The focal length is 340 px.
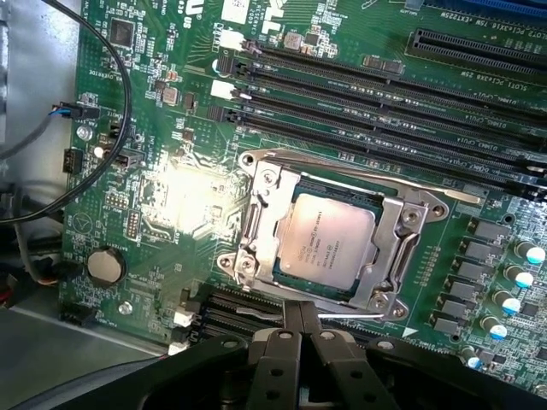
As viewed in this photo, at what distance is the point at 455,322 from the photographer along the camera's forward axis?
0.533 feet

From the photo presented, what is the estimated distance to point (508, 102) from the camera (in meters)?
0.143

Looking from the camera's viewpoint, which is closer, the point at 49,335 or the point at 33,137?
the point at 33,137

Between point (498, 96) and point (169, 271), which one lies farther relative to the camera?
point (169, 271)

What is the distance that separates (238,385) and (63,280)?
5.33 inches

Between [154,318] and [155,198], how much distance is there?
2.84 inches

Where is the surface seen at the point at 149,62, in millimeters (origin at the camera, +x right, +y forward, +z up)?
(-59, 161, 71)

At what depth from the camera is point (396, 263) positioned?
162 mm

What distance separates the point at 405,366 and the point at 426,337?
0.321ft

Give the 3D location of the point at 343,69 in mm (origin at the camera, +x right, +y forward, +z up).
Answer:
(31, 147, 61)

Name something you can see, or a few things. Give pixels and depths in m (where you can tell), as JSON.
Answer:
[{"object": "thin black cable", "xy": [127, 90]}, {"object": "cpu", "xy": [327, 244], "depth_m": 0.161}, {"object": "round silver coin battery", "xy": [104, 266], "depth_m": 0.186}, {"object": "socket", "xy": [255, 213], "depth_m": 0.164}]

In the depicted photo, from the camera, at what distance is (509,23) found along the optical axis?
13.7 centimetres

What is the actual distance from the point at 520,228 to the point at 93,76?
21.9 centimetres

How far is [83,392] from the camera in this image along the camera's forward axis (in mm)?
161

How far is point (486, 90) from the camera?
0.472 ft

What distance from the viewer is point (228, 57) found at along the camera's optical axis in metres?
0.138

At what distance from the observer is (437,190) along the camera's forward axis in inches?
6.12

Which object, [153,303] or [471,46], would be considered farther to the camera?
[153,303]
